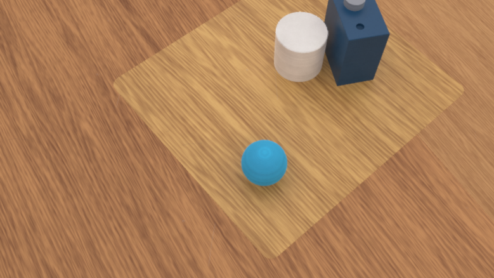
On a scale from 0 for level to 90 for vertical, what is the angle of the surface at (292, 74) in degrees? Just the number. 90
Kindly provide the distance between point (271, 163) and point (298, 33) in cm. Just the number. 14
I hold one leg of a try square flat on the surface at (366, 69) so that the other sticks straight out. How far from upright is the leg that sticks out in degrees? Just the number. 90
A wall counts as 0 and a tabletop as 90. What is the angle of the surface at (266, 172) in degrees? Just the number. 38
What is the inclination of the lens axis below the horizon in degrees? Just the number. 61
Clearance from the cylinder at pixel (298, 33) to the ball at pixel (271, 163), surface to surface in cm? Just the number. 9
